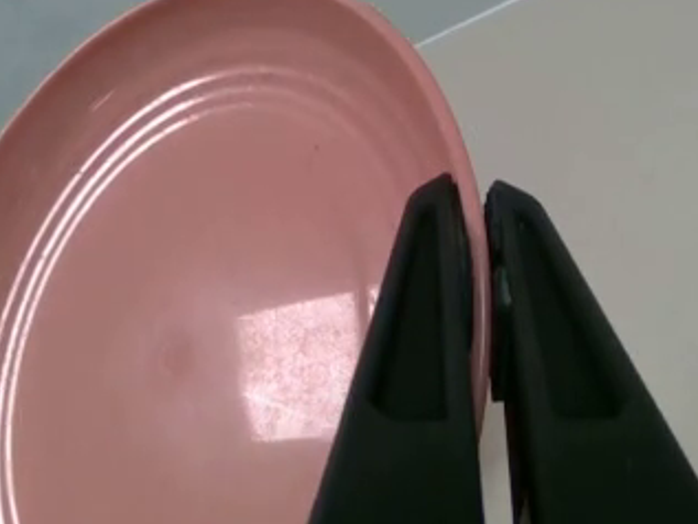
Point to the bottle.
Can't see any bottle.
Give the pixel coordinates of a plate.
[166, 375]
